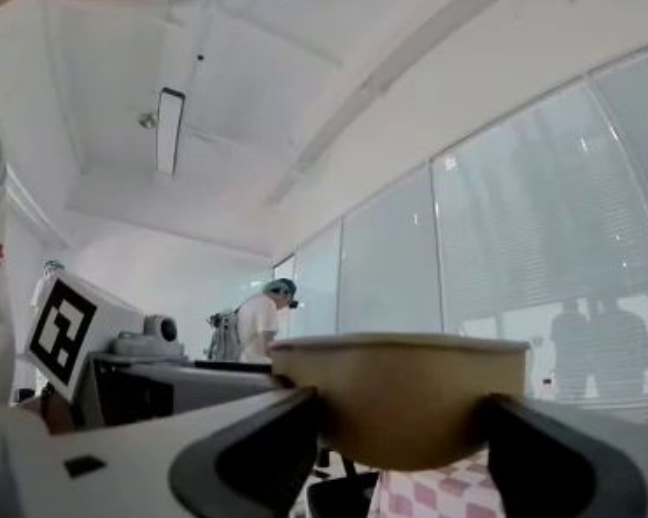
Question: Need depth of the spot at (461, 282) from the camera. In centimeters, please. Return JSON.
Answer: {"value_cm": 124.2}

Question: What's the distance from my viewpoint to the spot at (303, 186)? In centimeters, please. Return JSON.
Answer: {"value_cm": 353.5}

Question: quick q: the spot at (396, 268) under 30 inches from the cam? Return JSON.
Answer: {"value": false}

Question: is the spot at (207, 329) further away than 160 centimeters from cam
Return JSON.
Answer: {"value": true}

